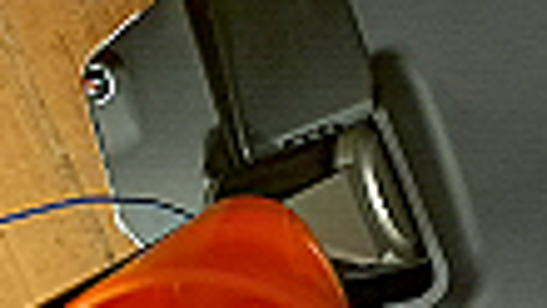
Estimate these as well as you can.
Find the depth of the orange bowl at pixel (206, 300). In centimeters, please. Reply in plain English.
13.7cm, roughly.
Less than 20cm between the lens and the spot at (256, 32)? (Y/N)
N
Of the spot at (246, 216) and the spot at (216, 7), which lies nearer to the camera? Reply in plain English.
That's the spot at (246, 216).
Guess how far the spot at (474, 290) is from the lens. In centimeters, please. Reply in plain English.
Approximately 37.2cm.
